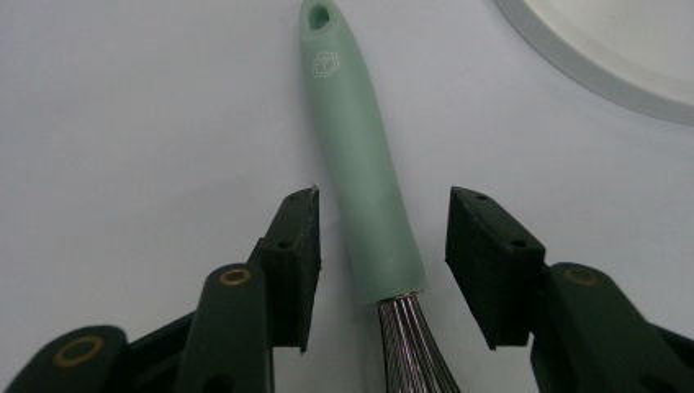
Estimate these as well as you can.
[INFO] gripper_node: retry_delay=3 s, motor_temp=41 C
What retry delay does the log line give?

3 s

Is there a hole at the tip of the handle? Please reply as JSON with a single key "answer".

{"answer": "yes"}

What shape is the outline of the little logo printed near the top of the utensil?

The logo has a hexagonal outline.

In this picture, how far from the camera is the handle located at (360,164) in centimetres?

11.7 cm

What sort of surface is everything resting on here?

Everything is resting on a plain, smooth white or pale grey surface.

Measure pixel (207,67) to pixel (305,182), straight line. Give it in centimetres.

6.6 cm

What is the true 3D distance from the handle located at (360,164) to pixel (243,251) in centimetres?

5.5 cm

